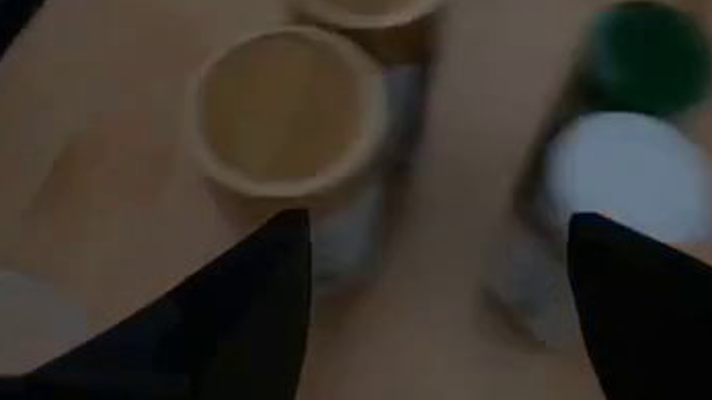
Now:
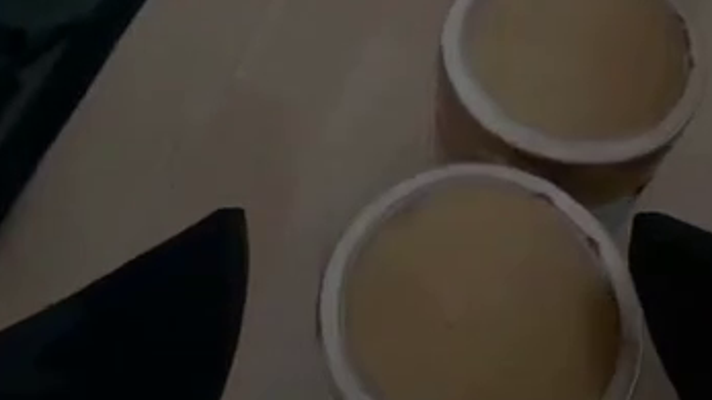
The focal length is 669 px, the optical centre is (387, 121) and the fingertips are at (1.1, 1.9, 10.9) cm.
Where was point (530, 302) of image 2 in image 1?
[313, 101]
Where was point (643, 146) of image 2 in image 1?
[402, 18]
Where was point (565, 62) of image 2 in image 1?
out of view
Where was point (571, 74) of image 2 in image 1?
out of view
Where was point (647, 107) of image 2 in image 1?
out of view
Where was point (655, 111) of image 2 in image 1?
out of view
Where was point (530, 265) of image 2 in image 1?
[316, 81]
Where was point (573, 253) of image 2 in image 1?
[344, 74]
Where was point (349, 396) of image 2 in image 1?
[203, 158]
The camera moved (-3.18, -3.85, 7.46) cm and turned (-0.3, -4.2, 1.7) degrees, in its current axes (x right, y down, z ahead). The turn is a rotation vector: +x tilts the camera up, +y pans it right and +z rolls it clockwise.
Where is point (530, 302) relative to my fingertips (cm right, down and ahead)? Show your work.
In image 1: (313, 101)
Lens distortion: small
With the camera's turn undone = (313, 101) rotated by (0.3, 4.2, -1.7) degrees = (362, 99)
Parallax in y = 99 - 302 = -203 px
Pixels from centre = 99 - 121 = -22 px
Depth = (focal length * move down - pixels from centre * move ahead) / parallax = (669 * (-3.85) - (-22) * 7.46) / (-203) = (-2575.65 - (-164.12)) / (-203) = -2411.53 / (-203) = 11.9 cm
Right of the camera = (x - centre x) * depth / focal length = (530 - 387) * 11.9 / 669 = 2.5 cm
Down from the camera = (y - centre y) * depth / focal length = (302 - 121) * 11.9 / 669 = 3.2 cm
Offset = (right, down, depth) - fingertips = (2.5, 3.2, 11.9) - (1.1, 1.9, 10.9) = (1.4, 1.3, 1.0) cm
Would the fingertips close on that exact spot? maybe
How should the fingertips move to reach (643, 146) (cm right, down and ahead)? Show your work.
In image 1: (402, 18)
Lens distortion: small
With the camera's turn undone = (402, 18) rotated by (0.3, 4.2, -1.7) degrees = (448, 13)
Parallax in x = 448 - 643 = -195 px
Pixels from centre = 448 - 387 = 61 px
Depth = (focal length * move right - pixels from centre * move ahead) / parallax = (669 * (-3.18) - 61 * 7.46) / (-195) = (-2127.42 - 455.06) / (-195) = -2582.48 / (-195) = 13.2 cm
Right of the camera = (x - centre x) * depth / focal length = (643 - 387) * 13.2 / 669 = 5.1 cm
Down from the camera = (y - centre y) * depth / focal length = (146 - 121) * 13.2 / 669 = 0.5 cm
Offset = (right, down, depth) - fingertips = (5.1, 0.5, 13.2) - (1.1, 1.9, 10.9) = (4.0, -1.4, 2.3) cm
Would the fingertips close on that exact spot? no
